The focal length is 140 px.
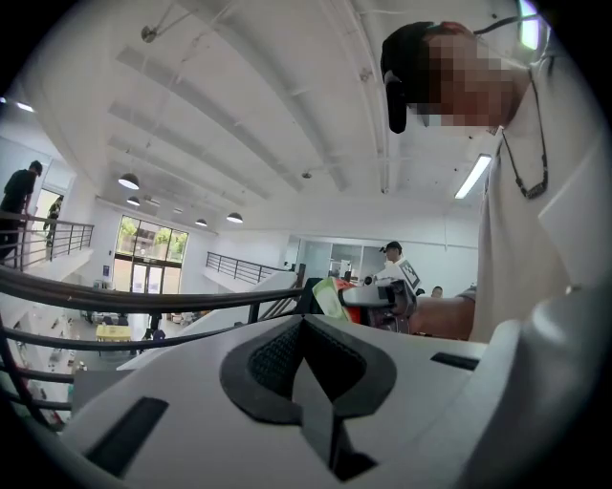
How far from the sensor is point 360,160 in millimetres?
2703

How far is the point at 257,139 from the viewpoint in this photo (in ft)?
9.137

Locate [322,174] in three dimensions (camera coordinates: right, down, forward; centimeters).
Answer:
(52.1, -180.2, 354.7)

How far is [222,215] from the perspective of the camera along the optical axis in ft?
22.565

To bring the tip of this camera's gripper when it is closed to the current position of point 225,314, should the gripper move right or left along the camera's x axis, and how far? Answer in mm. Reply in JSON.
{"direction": "left", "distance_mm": 1313}

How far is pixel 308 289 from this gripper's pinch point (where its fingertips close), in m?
1.155

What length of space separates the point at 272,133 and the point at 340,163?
160.1cm

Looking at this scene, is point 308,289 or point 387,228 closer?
point 308,289

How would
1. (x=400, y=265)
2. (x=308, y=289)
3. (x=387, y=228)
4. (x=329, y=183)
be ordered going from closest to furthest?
(x=400, y=265), (x=308, y=289), (x=387, y=228), (x=329, y=183)

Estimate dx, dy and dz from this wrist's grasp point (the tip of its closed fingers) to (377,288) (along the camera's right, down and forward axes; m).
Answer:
(0.097, 0.011, 0.077)

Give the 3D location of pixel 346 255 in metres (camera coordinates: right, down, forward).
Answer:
(1.636, 0.452, 5.267)

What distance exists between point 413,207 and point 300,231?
325.0cm

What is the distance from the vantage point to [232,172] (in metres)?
3.917

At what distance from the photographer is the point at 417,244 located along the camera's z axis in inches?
113.44

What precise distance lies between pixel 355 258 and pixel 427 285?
105.36 inches

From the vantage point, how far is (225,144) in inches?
112.03

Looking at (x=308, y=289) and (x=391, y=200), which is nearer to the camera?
(x=308, y=289)

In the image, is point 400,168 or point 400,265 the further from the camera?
point 400,168

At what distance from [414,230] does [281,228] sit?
12.932 ft

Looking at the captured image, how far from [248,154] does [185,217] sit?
165.63 inches

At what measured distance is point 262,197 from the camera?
5.117m

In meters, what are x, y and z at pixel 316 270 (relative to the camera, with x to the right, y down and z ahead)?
(0.523, 1.079, 5.623)

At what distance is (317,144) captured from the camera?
2495mm

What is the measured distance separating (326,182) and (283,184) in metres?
1.385

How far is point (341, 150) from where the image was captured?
2642 mm

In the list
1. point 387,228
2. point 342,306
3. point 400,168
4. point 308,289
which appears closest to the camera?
point 342,306

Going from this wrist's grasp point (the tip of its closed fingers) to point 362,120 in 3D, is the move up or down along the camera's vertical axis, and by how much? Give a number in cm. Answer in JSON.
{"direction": "up", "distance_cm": 205.0}
